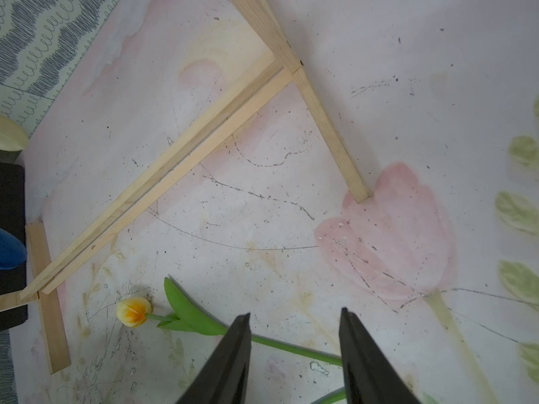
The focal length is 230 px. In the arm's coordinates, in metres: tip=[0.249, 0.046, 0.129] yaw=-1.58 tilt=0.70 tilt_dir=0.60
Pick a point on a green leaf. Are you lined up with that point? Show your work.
Green leaf: at (516, 212)
Going straight down, the gripper lands at: (351, 271)
Offset right in the picture ≈ 0.113 m
Offset up in the picture ≈ 0.047 m
Picture right, in the arm's axes = (cos(yaw), sin(yaw)) = (cos(-1.58), sin(-1.58)) = (-0.009, -1.000)
Picture up, in the arm's axes = (-sin(yaw), cos(yaw)) = (1.000, -0.009)
Move = offset right * picture right + offset up * picture up = 0.113 * (-0.009, -1.000) + 0.047 * (1.000, -0.009) = (0.046, -0.113) m
New position = tip + move = (0.249, 0.046) + (0.046, -0.113) = (0.295, -0.067) m
Distance to move = sqrt(0.046^2 + (-0.113)^2) = 0.122 m
Lined up (within 0.02 m)? 0.122 >= 0.02, so no
